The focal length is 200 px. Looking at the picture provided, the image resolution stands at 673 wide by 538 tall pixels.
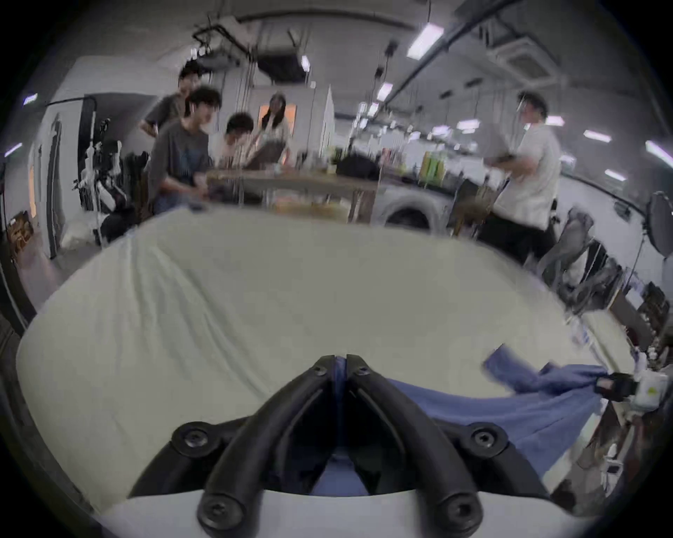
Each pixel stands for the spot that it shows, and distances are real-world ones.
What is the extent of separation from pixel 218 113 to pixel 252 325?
6.320 meters

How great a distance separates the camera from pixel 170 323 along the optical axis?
0.873ft

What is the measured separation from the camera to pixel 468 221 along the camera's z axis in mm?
1291

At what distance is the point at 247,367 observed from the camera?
250mm

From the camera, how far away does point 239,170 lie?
2.913ft

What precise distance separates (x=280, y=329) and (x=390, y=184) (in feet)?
3.784

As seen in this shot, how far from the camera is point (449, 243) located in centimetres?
99.8

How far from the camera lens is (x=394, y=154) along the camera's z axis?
1.443m

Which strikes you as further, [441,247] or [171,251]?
[441,247]

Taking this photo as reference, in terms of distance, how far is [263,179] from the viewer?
3.296ft

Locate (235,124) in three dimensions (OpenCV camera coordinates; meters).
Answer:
(-0.818, -1.168, 1.196)

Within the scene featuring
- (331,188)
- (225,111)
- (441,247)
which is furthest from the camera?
(225,111)

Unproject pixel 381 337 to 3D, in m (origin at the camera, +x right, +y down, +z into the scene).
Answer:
(0.082, 0.126, 0.349)

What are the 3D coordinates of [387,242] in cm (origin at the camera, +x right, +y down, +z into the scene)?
(21.2, -11.4, 81.0)

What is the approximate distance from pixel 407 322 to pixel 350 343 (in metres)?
0.142

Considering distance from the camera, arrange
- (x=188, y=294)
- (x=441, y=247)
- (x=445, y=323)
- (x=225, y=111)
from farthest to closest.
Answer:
(x=225, y=111) → (x=441, y=247) → (x=445, y=323) → (x=188, y=294)

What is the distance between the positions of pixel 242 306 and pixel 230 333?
0.068m

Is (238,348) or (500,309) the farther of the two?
(500,309)

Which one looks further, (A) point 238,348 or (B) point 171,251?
(B) point 171,251

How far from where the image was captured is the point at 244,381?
0.752 ft

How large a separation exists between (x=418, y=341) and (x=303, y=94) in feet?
21.450

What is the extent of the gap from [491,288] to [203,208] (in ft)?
4.278

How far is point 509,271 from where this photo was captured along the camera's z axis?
2.686 ft
